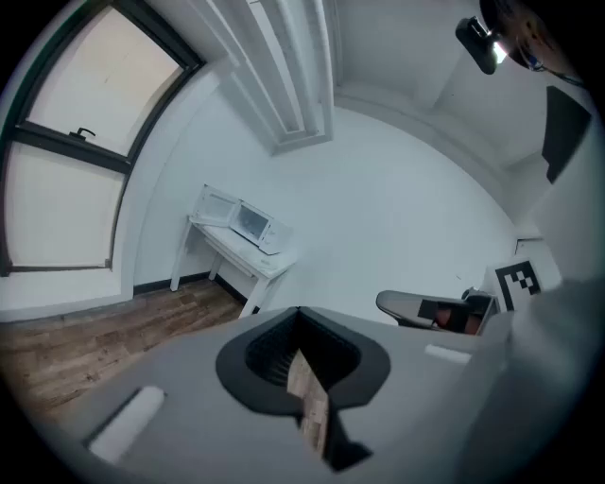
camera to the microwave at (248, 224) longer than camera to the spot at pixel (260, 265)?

Yes.

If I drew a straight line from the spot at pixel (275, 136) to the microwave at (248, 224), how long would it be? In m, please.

1.00 meters.

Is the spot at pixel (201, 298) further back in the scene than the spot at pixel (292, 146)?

No.

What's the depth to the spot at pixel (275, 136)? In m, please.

1.29 meters.

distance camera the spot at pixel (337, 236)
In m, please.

1.23 meters.

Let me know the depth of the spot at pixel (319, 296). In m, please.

1.23 meters.

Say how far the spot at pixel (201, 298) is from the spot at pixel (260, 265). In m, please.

0.94 meters.

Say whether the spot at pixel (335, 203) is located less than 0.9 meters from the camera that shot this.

No.

